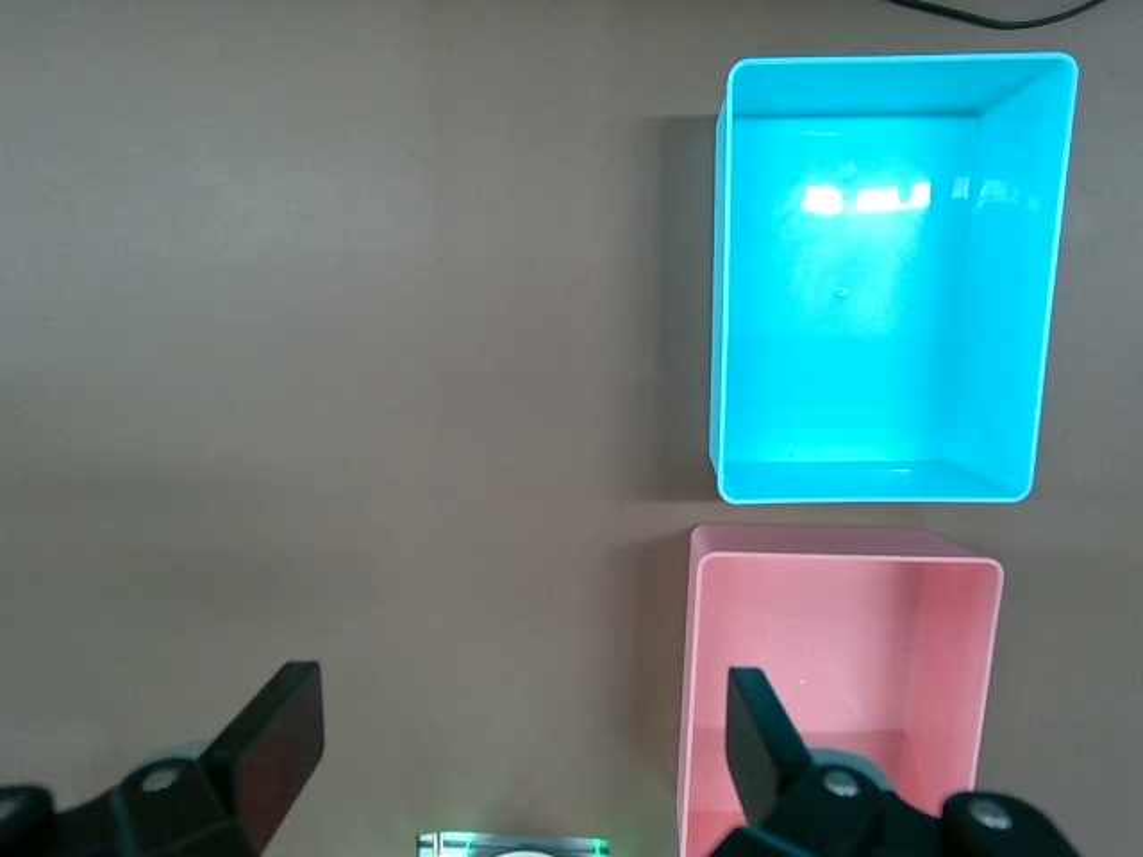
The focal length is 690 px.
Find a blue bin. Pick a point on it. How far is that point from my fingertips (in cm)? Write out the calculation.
Where the fingertips would meet: at (530, 682), depth ≈ 16.4 cm
Blue bin: at (890, 186), depth ≈ 58.4 cm
Ahead = object depth − fingertip depth = 58.4 − 16.4 = 42.0 cm
Right of the fingertips ≈ 27.8 cm
Down from the fingertips ≈ -26.8 cm
Total distance = √(ahead² + right² + down²) = √(42.0² + 27.8² + (-26.8)²) = 57.1 cm
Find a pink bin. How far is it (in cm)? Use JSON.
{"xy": [867, 625], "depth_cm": 64.9}
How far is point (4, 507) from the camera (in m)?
0.654
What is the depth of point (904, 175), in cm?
58.2
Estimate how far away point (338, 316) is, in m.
0.613
